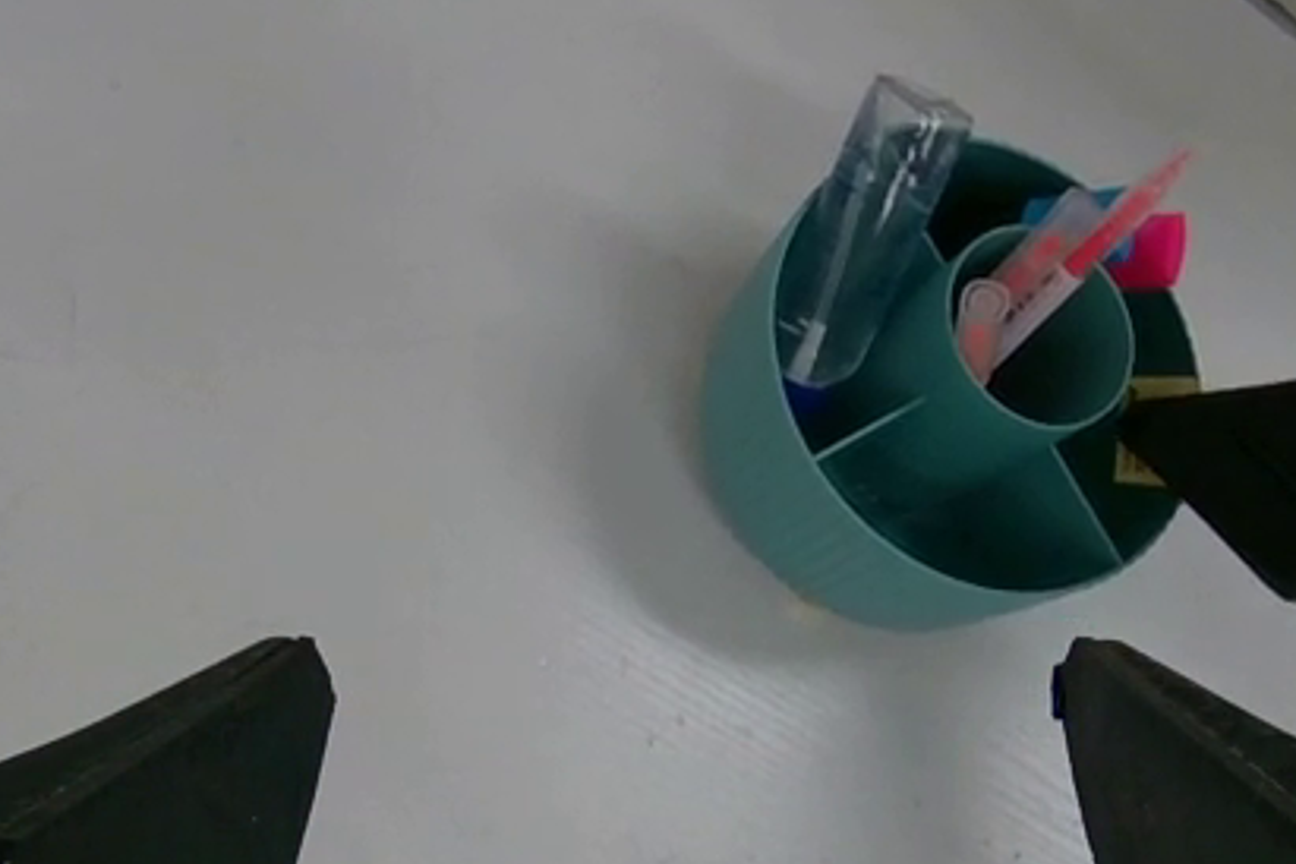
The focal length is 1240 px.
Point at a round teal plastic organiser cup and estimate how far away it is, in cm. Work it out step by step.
Location: (966, 499)
Opposite edges: (714, 497), (1174, 305)
Apparent span = sqrt((1174 - 714)**2 + (497 - 305)**2) = 498 px
True span ~ 15.8 cm
Depth = focal length * true span / apparent span = 1240 * 15.8 / 498 = 39.3 cm
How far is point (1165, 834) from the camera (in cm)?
11.6
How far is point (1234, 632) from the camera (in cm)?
49.2
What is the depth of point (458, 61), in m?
0.442
